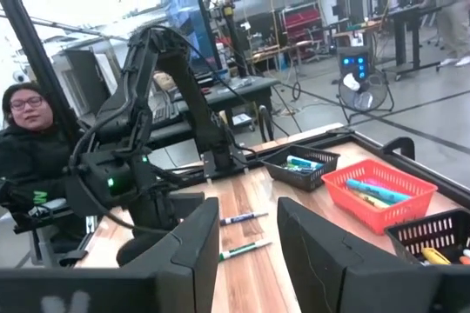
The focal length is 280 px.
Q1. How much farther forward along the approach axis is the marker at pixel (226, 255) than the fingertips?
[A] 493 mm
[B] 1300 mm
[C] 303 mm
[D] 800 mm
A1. [C]

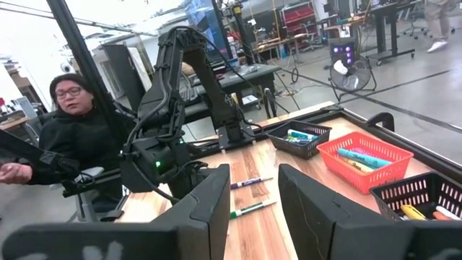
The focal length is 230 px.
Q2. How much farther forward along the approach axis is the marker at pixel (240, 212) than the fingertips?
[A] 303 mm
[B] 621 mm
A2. [A]

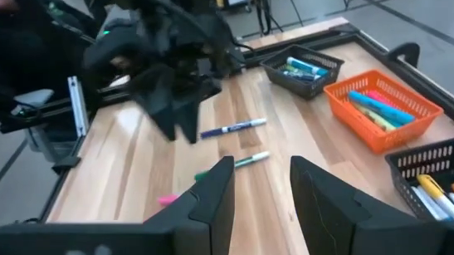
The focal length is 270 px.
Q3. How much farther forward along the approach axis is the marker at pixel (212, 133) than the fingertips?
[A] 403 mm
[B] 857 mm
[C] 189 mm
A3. [A]

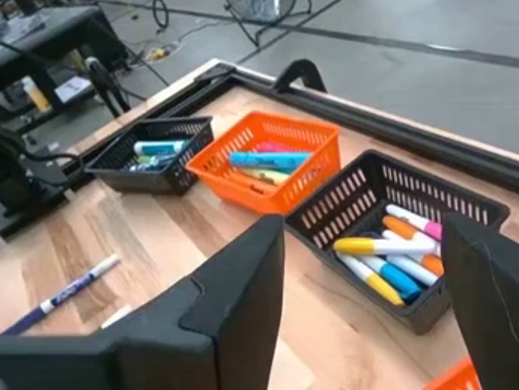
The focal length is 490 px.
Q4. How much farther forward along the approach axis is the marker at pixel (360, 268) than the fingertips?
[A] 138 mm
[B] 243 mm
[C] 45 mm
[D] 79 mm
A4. [B]

